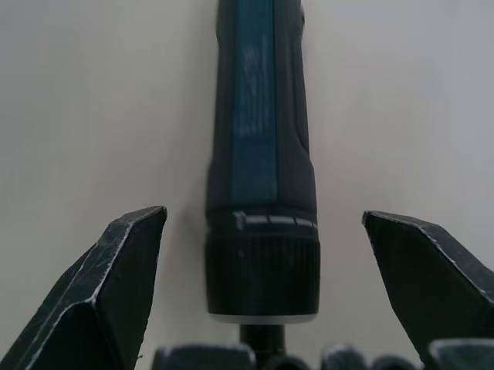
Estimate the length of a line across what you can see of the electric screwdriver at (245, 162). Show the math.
Actual size: about 3.2 cm
Endpoints: (211, 162), (310, 162)
Apparent size = 310 - 211 = 99 px
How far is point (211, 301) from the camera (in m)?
0.08
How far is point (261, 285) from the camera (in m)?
0.08
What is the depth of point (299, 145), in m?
0.10
